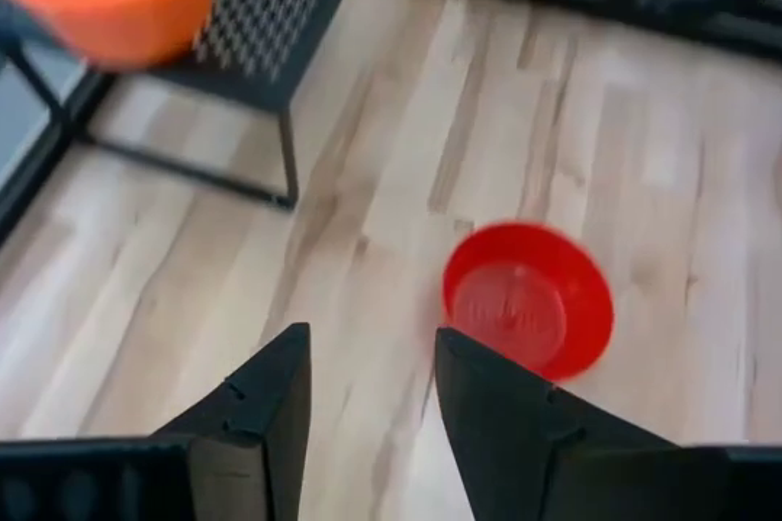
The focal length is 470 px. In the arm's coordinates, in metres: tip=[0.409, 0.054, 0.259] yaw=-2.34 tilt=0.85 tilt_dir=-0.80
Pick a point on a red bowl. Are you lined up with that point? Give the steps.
Red bowl: at (528, 298)
Spot straight below the gripper: (341, 460)
Offset right in the picture ≈ 0.147 m
Offset up in the picture ≈ 0.116 m
Picture right, in the arm's axes = (cos(yaw), sin(yaw)) = (cos(-2.34), sin(-2.34)) = (-0.696, -0.718)
Picture up, in the arm's axes = (-sin(yaw), cos(yaw)) = (0.718, -0.696)
Move = offset right × picture right + offset up × picture up = 0.147 × (-0.696, -0.718) + 0.116 × (0.718, -0.696) = (-0.019, -0.186) m
Target = tip + move = (0.409, 0.054) + (-0.019, -0.186) = (0.390, -0.132) m
Distance to move = √((-0.019)² + (-0.186)²) = 0.187 m
Lined up (within 0.02 m)? 0.187 ≥ 0.02, so no
